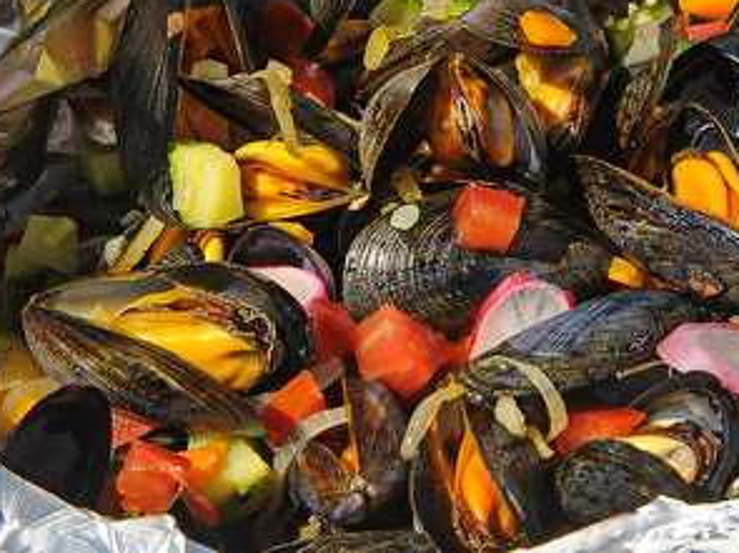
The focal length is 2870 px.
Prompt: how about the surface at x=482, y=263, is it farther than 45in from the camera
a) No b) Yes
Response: a

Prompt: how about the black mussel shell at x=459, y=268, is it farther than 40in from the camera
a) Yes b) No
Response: b

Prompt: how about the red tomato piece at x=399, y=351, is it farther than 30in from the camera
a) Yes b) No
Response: b

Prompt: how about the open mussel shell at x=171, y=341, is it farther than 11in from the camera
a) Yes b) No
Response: a

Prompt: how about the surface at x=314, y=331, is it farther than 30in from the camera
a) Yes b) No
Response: b

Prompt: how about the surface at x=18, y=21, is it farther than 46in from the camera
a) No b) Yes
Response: a

